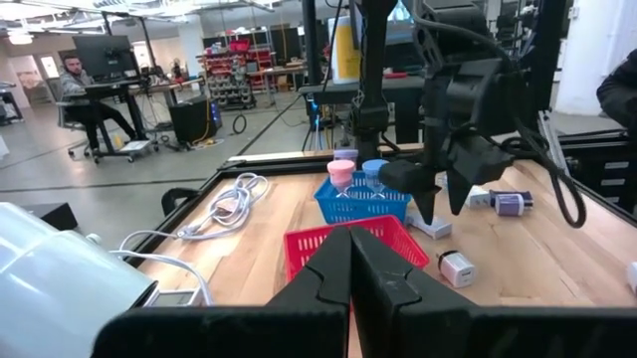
Q: Hey, how wide's the white charger at 456,268 in m? Roughly is fine. Answer in JSON.
A: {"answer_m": 0.03}
Q: Do you think the white plug at 436,230 or the white charger at 456,268 is closer to the camera? Answer in JSON.
A: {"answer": "white charger"}
Q: How far is the red tray at 304,240 from me, looking through this camera in m? Roughly is fine. Answer in JSON.
A: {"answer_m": 0.43}
Q: If I drew a straight line from the white plug at 436,230 to the white charger at 456,268, how long would it be in m? Roughly is fine. Answer in JSON.
A: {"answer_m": 0.10}
